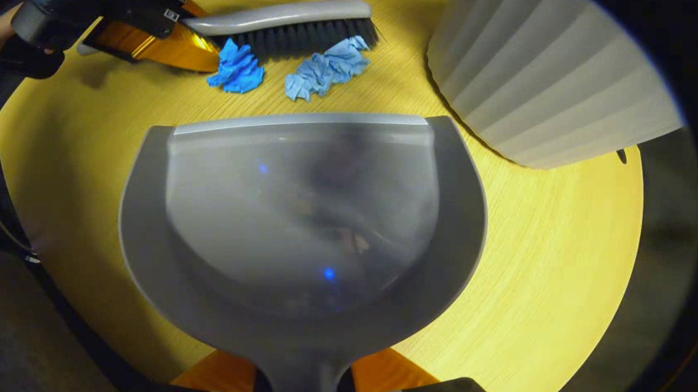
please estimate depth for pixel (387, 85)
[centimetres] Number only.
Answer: 21.0
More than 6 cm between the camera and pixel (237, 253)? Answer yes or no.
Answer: Yes
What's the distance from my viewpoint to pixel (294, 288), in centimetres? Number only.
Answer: 14.2
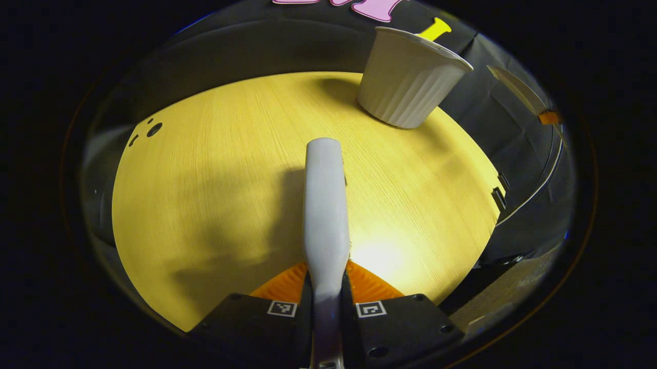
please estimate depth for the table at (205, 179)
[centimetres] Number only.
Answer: 17.3
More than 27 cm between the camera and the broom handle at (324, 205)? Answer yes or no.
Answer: No
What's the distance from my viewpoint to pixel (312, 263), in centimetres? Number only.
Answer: 9.3
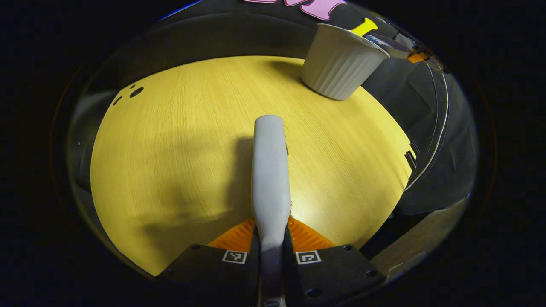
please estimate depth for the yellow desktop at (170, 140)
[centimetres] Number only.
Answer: 18.9
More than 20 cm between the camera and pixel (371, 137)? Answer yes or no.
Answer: Yes
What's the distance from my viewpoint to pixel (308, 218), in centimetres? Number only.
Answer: 18.9
